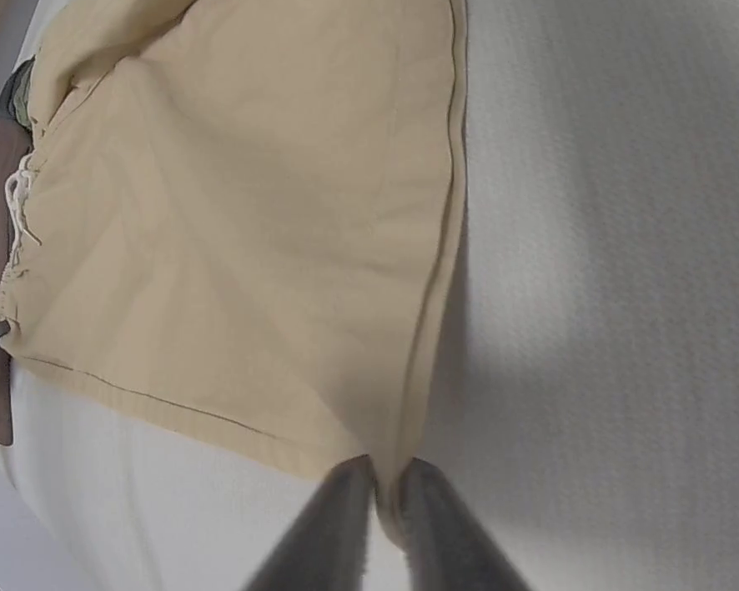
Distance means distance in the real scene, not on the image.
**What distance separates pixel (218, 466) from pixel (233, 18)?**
204 millimeters.

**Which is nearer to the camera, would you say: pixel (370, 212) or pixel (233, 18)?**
Pixel (370, 212).

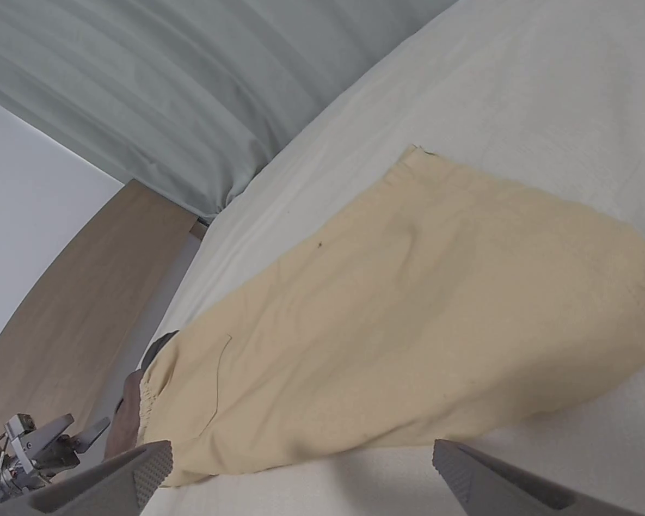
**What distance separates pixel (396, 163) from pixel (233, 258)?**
423 millimeters.

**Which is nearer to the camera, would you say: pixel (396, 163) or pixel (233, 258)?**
Pixel (396, 163).

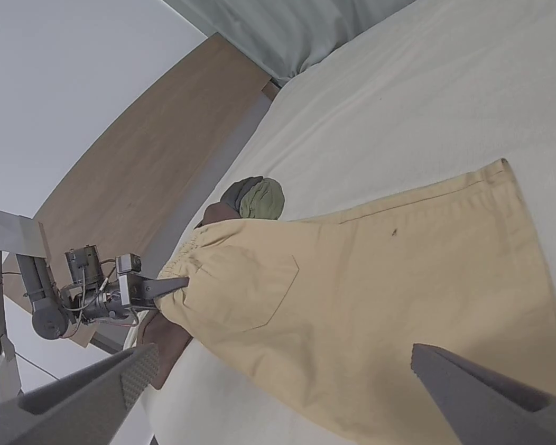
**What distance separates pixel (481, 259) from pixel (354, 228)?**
160 millimeters.

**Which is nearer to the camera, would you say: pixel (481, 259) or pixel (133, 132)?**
Pixel (481, 259).

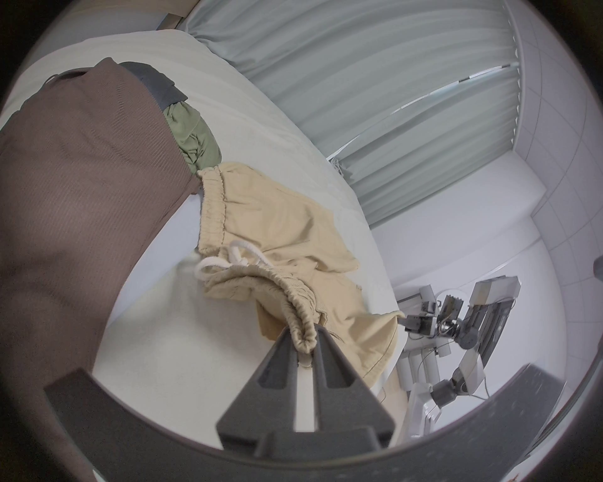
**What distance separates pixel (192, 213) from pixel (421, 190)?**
2307 millimeters.

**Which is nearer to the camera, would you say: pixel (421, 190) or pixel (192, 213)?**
Pixel (192, 213).

